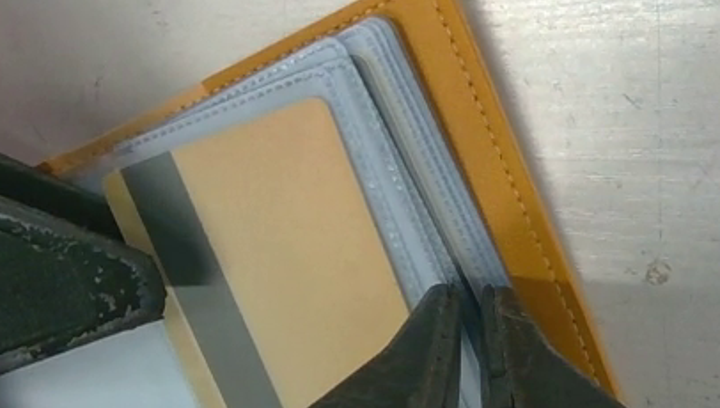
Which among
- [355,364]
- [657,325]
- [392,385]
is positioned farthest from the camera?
[355,364]

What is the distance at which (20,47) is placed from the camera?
0.667 feet

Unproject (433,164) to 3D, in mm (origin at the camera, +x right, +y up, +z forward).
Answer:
(14, 8, 147)

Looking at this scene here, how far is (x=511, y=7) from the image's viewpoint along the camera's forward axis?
14.3cm

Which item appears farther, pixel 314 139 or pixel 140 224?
pixel 140 224

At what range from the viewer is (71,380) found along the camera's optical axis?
21.9cm

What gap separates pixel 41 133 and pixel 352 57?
0.322 ft

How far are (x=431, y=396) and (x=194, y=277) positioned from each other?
0.083 meters

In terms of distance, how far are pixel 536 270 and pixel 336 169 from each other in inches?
1.72

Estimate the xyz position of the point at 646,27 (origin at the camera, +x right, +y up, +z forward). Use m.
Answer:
(0.051, 0.032, 0.132)

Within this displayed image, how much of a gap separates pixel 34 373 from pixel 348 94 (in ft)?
0.443

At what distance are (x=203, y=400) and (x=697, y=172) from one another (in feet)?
0.389

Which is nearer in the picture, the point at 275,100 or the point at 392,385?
the point at 392,385

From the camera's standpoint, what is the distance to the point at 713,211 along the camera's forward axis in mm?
133

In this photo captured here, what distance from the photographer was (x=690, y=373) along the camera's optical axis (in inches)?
5.57

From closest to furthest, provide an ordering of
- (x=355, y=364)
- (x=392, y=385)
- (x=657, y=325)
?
(x=392, y=385) → (x=657, y=325) → (x=355, y=364)

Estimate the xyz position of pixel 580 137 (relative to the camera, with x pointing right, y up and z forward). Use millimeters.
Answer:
(42, 13, 142)

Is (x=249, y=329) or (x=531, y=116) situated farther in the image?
(x=249, y=329)

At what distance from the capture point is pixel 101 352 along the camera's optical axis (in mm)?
209

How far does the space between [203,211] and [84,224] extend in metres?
0.030

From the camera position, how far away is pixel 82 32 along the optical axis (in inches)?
7.61

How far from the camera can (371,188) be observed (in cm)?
15.0

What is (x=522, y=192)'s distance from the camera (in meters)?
0.146
